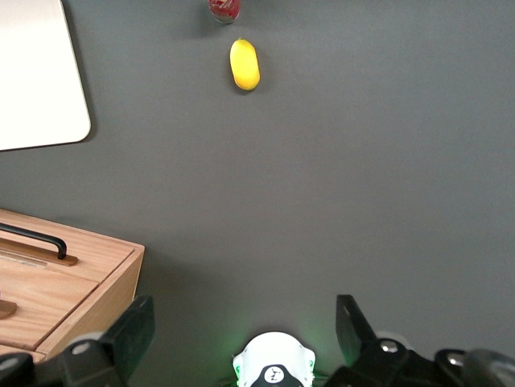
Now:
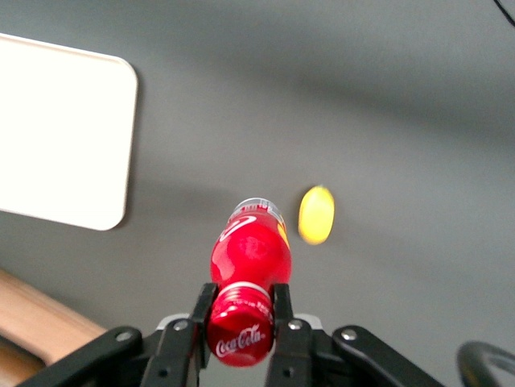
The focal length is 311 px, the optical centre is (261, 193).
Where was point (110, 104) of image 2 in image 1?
[46, 31]
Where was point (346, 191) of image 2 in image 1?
[265, 40]
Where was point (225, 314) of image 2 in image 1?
out of view
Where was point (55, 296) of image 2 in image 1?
[60, 218]
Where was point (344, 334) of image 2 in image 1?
on the gripper
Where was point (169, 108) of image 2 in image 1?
[95, 18]
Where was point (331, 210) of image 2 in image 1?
[253, 54]
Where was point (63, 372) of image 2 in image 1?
on the gripper
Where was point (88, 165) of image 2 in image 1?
[47, 92]
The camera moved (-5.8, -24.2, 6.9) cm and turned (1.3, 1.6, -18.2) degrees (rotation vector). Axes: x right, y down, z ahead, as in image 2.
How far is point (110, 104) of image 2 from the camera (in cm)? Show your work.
Match in image 1: (46, 31)
Lens distortion: small
Without the rotation = (46, 31) rotated by (-1.3, -1.6, 18.2) degrees = (97, -23)
Disparity in y = -23 - 104 = -127 px
Pixels from centre = -23 - 193 = -216 px
Depth = (focal length * move down - pixels from centre * move ahead) / disparity = (311 * (-24.2) - (-216) * 6.9) / (-127) = (-7526.2 - (-1490.4)) / (-127) = -6035.8 / (-127) = 47.5 cm
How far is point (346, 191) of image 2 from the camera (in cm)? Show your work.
Match in image 1: (265, 40)
Lens distortion: small
Without the rotation = (265, 40) rotated by (-1.3, -1.6, 18.2) degrees = (302, 56)
Disparity in y = 56 - 191 = -135 px
Pixels from centre = 56 - 193 = -137 px
Depth = (focal length * move down - pixels from centre * move ahead) / disparity = (311 * (-24.2) - (-137) * 6.9) / (-135) = (-7526.2 - (-945.3)) / (-135) = -6580.9 / (-135) = 48.7 cm
